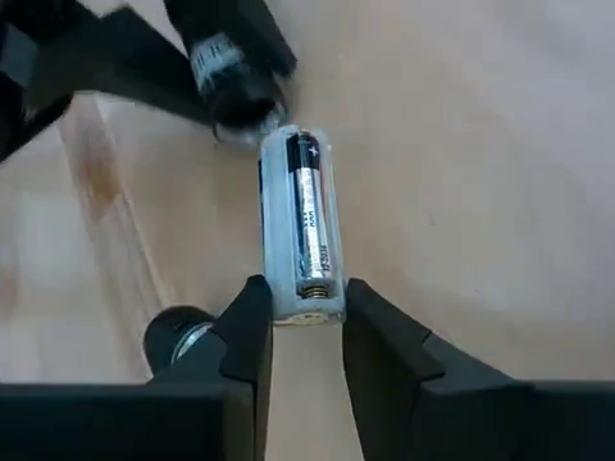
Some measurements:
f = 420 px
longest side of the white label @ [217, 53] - 17 mm.
